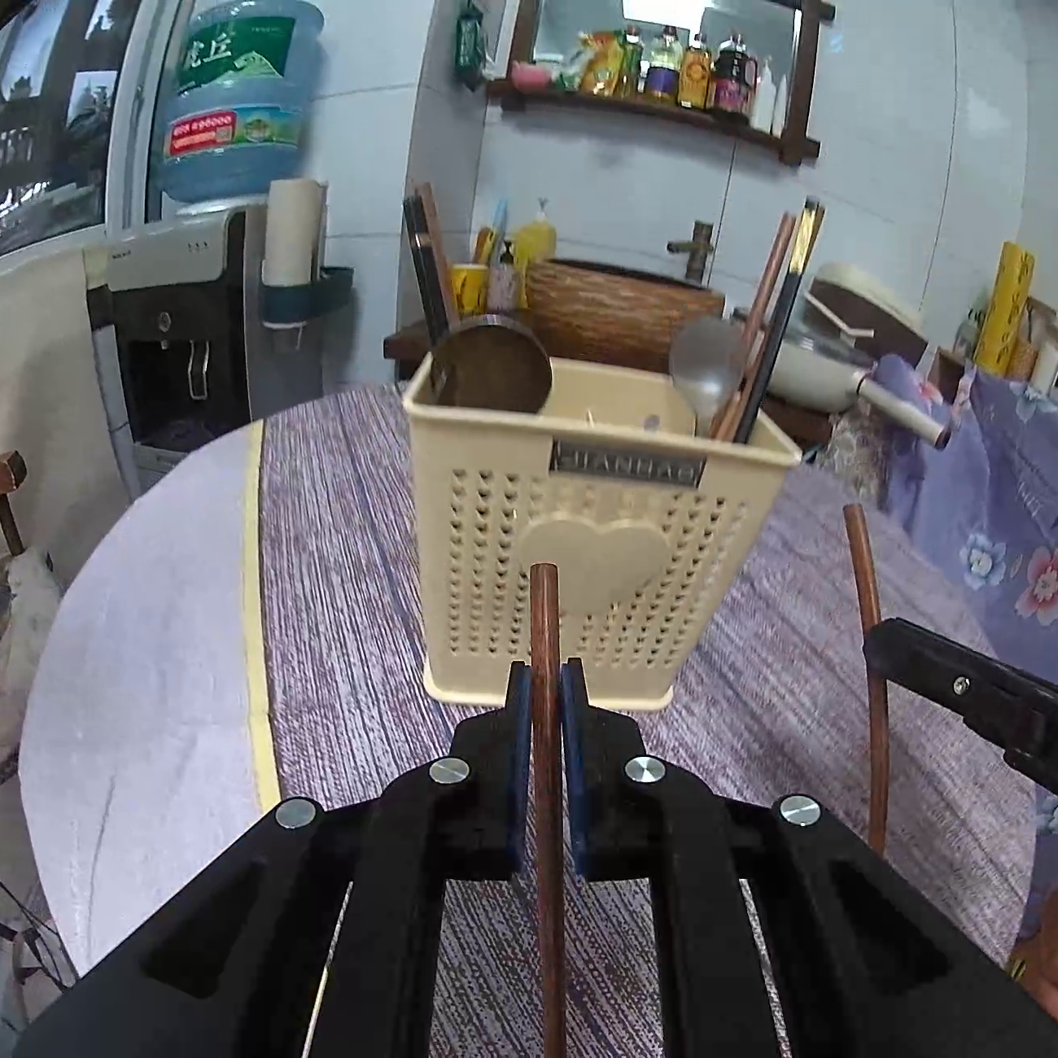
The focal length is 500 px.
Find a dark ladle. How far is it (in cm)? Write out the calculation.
Pixel: (491, 367)
Edge pixels: (431, 356), (551, 367)
Apparent size = sqrt((551 - 431)**2 + (367 - 356)**2) = 121 px
Actual size ~ 4.4 cm
Distance from the camera = focal length * actual size / apparent size = 500 * 4.4 / 121 = 18.2 cm
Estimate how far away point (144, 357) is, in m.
0.615
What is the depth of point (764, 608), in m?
0.331
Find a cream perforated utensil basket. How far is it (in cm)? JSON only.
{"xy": [601, 538], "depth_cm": 17.8}
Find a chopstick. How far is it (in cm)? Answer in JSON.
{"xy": [546, 619], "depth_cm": 13.4}
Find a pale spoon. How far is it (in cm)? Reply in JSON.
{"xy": [703, 363], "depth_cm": 19.7}
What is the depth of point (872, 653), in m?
0.132
